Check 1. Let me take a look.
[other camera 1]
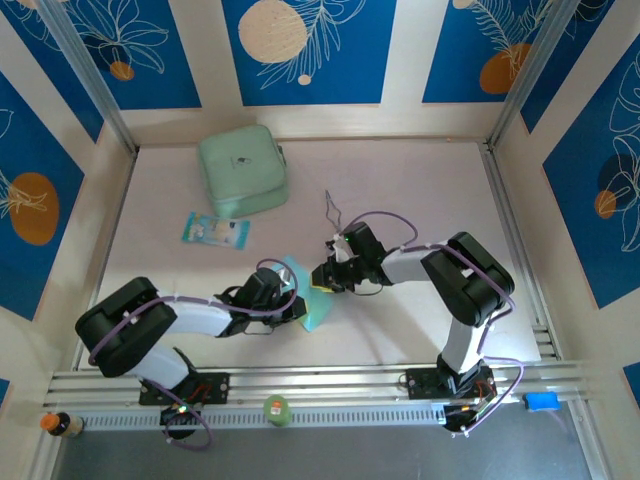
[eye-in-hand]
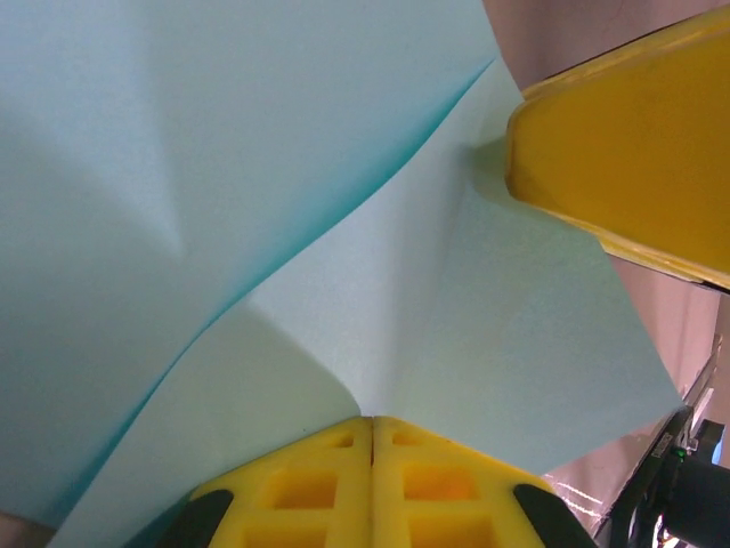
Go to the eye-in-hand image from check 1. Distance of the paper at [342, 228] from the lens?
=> It's roughly 8cm from the lens.
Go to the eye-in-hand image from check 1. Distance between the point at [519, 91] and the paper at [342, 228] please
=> About 7cm.
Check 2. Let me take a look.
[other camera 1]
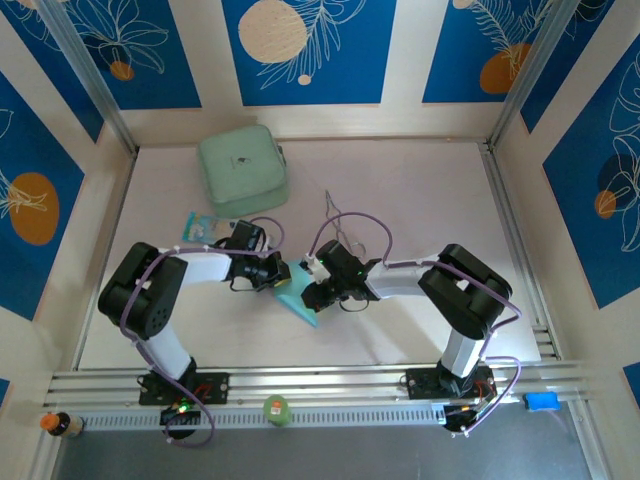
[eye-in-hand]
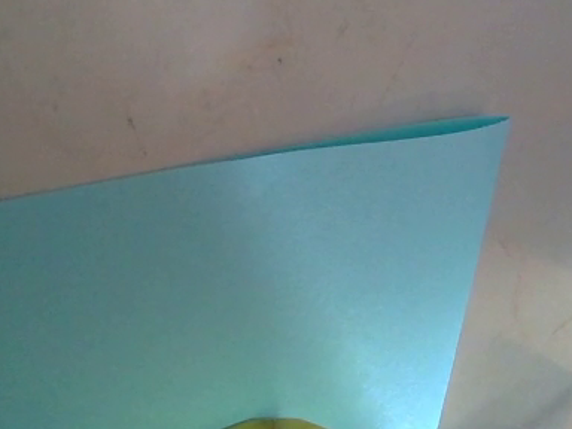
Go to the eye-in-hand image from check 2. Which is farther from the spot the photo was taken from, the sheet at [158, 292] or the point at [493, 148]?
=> The point at [493, 148] is the farther one.
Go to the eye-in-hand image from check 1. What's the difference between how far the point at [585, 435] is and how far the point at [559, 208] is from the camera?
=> Depth difference is 6cm.
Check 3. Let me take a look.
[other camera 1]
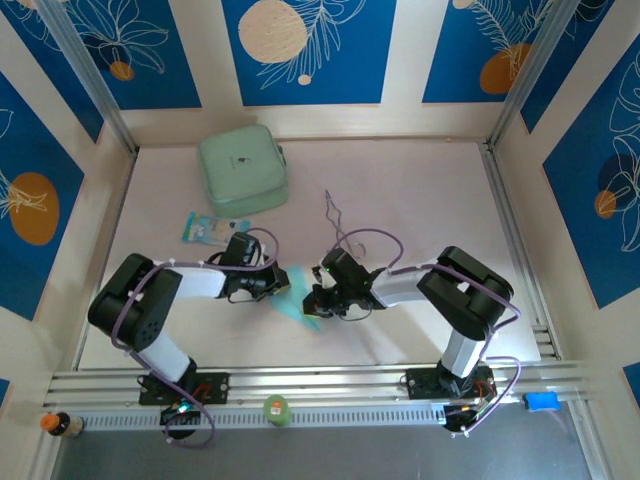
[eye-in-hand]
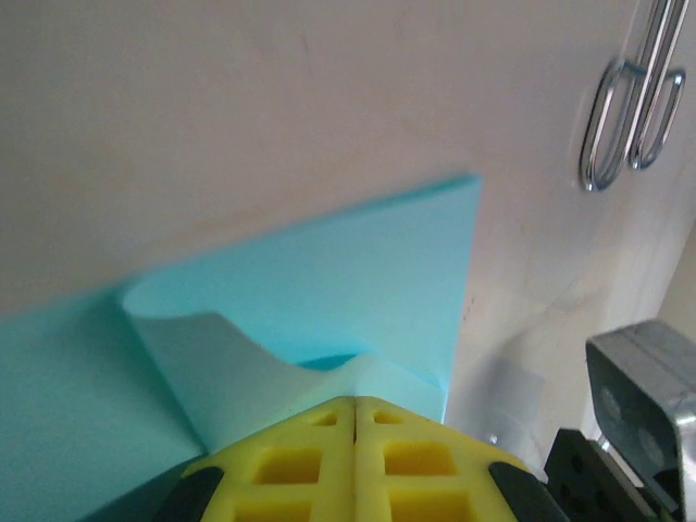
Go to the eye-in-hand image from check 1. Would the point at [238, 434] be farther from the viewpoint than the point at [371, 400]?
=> no
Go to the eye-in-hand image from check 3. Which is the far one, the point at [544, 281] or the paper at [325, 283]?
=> The point at [544, 281] is further away.
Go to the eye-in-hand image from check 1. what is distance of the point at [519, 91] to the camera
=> It's 11cm away.
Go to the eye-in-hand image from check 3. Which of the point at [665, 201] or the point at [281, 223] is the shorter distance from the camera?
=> The nearer one is the point at [281, 223].
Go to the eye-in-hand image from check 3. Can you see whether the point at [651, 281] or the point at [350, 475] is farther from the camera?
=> I'd go with the point at [651, 281].
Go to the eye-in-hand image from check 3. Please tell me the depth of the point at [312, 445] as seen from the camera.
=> 7cm, roughly.
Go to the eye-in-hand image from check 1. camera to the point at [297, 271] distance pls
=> It's roughly 7cm from the lens.
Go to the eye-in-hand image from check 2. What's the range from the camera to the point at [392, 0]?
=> Depth: 8cm.
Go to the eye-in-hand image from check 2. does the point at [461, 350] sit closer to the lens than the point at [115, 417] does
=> no
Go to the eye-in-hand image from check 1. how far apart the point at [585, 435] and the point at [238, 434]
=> approx 10cm
